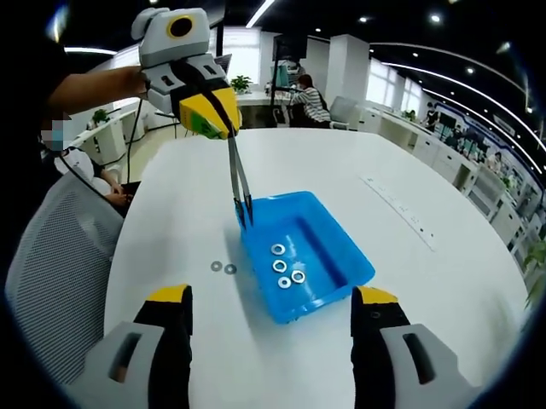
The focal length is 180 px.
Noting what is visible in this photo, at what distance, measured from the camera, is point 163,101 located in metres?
0.11

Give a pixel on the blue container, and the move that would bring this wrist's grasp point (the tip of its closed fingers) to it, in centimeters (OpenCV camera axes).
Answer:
(341, 247), offset (8.4, -1.0, 9.5)

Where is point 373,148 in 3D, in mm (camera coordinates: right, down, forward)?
(441, -266, 686)

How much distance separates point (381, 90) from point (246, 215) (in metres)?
5.81

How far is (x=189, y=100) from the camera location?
111mm

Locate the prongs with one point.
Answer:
(237,182)

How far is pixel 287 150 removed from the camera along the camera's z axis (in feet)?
1.81

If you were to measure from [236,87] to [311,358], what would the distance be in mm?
3297

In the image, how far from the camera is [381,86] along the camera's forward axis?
3.63m

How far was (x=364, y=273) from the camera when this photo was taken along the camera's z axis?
179mm

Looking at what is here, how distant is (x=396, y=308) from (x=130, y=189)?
1031 mm

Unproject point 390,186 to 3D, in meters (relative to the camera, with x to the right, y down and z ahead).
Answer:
(0.329, -0.063, 0.433)

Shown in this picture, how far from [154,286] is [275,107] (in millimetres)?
2363

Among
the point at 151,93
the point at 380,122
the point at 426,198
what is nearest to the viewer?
the point at 151,93

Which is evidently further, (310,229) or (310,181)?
(310,181)

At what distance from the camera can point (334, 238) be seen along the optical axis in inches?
9.15

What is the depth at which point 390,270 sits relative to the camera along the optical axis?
8.98 inches

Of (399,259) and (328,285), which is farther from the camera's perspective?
(399,259)

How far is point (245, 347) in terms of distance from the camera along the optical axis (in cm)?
14.8
